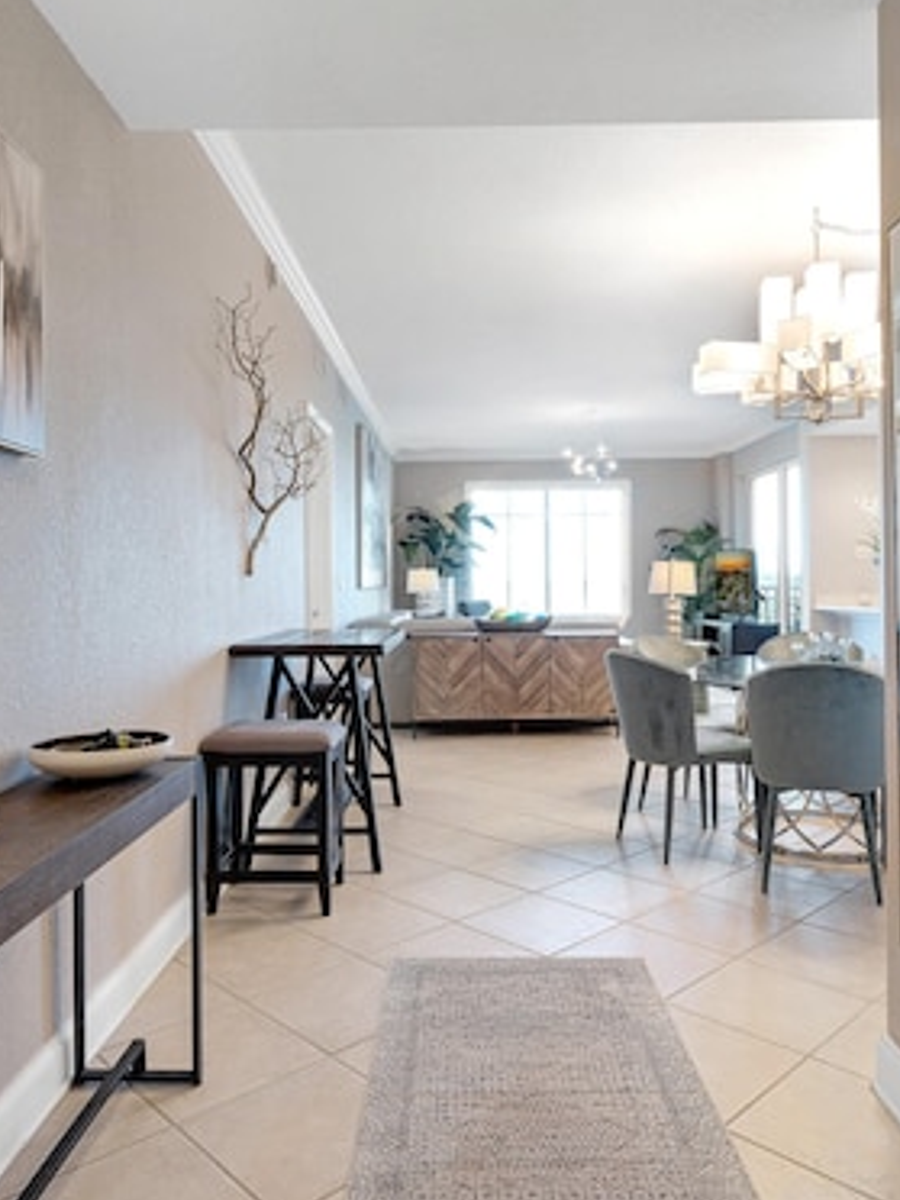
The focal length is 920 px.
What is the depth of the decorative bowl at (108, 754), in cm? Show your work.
Edges: (30, 763), (172, 745)
Actual span ≈ 29.8 cm
Span in pixels = sqrt((172 - 30)^2 + (763 - 745)^2) = 143 px
Distance from the camera = focal length * actual span / span in pixels = 920 * 29.8 / 143 = 191.7 cm
